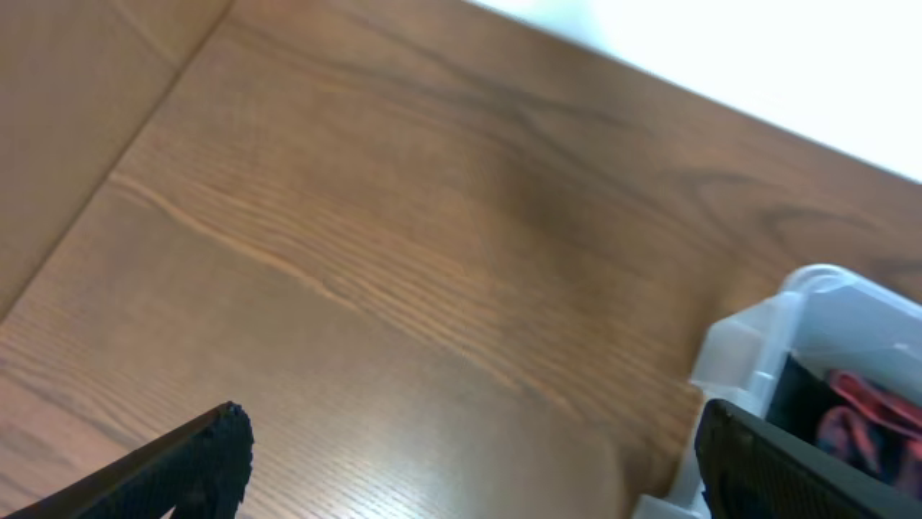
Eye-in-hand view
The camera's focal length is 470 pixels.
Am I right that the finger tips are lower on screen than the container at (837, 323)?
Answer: yes
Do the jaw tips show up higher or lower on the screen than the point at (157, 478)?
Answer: higher
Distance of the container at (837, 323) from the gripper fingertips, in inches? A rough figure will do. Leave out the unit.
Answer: 14
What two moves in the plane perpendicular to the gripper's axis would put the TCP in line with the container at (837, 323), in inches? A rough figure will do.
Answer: right 11; down 5
